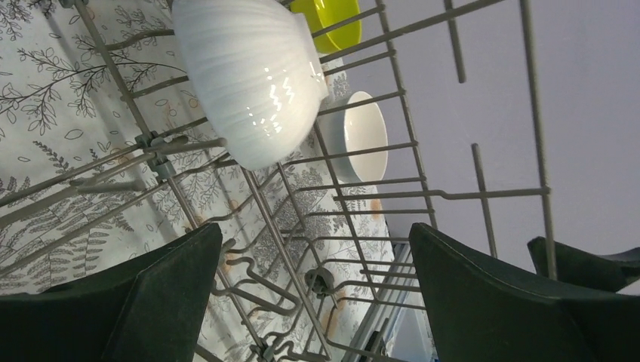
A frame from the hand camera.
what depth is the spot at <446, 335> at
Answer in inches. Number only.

4.2

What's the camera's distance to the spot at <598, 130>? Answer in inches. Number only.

17.6

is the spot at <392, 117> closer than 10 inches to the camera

No

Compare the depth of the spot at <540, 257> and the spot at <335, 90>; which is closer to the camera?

spot at <540, 257>

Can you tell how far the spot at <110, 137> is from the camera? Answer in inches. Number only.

8.7

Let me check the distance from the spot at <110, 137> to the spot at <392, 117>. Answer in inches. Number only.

17.8

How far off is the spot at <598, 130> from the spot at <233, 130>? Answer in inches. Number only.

20.3

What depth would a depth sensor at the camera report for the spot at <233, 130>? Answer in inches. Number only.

6.9

